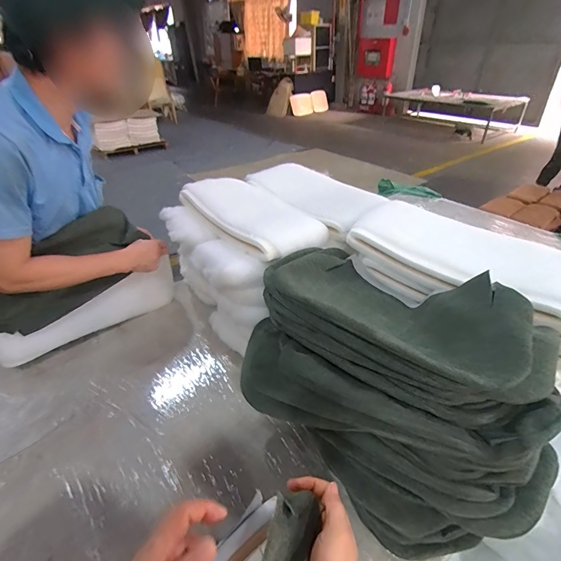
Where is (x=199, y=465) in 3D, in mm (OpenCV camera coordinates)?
(-166, 377, 716)

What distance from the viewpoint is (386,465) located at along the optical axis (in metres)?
0.55

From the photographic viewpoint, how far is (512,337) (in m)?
0.49

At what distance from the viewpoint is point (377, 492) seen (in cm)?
57.1

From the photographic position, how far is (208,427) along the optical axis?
30.38 inches

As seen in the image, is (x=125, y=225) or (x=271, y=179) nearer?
(x=125, y=225)

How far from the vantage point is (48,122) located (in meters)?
0.72

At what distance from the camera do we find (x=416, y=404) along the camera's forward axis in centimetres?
51.8

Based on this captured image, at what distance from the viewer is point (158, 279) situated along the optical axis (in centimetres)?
103.1

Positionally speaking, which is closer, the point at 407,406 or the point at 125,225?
the point at 407,406

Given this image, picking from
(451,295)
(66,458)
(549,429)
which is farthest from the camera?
(66,458)

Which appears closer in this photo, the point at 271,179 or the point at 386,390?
the point at 386,390

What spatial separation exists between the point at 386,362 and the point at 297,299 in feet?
0.61

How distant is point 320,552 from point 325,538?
0.58 inches

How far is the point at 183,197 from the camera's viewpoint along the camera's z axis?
1.04 metres

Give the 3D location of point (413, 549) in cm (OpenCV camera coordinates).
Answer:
(21.3, 42.8, 55.8)

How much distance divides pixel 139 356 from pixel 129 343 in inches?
2.97

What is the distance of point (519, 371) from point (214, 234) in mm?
732

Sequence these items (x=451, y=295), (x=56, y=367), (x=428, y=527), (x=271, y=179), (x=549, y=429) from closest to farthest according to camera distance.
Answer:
1. (x=549, y=429)
2. (x=428, y=527)
3. (x=451, y=295)
4. (x=56, y=367)
5. (x=271, y=179)

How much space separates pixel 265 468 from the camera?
0.70 m

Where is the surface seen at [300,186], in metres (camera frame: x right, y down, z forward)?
(0.065, -0.308, 1.147)

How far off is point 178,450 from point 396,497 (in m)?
0.44

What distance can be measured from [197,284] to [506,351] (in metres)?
0.84
